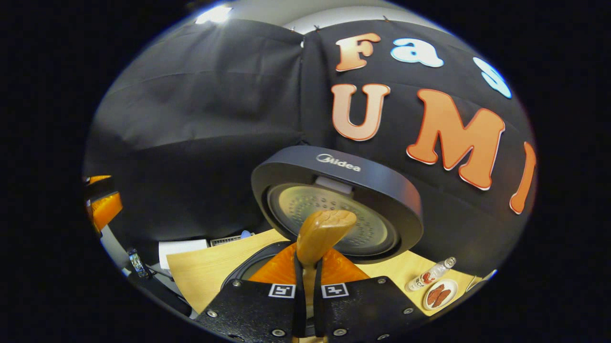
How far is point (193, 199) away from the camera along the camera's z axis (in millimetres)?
694

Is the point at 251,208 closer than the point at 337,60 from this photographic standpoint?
No

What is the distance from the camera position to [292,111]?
852mm

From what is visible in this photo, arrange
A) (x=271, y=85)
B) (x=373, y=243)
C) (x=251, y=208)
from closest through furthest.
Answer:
(x=373, y=243) → (x=271, y=85) → (x=251, y=208)

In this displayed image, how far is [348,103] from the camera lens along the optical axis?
1.937ft

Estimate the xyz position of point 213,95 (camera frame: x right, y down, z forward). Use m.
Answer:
(-0.473, -0.457, 0.566)

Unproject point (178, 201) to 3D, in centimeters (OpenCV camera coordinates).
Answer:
(-72.5, 17.3, 62.6)

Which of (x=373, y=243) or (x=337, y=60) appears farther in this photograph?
(x=337, y=60)

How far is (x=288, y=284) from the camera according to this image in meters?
0.07

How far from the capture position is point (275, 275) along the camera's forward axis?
80 millimetres

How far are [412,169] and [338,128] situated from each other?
1.255 feet

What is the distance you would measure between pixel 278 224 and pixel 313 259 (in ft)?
0.49

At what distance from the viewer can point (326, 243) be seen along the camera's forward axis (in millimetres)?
93

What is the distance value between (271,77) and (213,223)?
105.9 cm

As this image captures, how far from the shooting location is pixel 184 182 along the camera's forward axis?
2.117 ft

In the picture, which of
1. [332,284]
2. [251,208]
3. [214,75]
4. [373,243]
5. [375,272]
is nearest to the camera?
[332,284]

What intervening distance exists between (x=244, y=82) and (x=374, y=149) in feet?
2.50

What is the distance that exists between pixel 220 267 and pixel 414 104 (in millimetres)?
870

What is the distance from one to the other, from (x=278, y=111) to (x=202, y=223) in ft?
2.93

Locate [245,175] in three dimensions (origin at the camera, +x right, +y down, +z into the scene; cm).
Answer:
(-39.0, 0.6, 91.5)

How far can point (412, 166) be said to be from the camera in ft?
1.50

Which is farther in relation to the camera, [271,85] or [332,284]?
[271,85]

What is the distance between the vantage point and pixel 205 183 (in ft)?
2.42
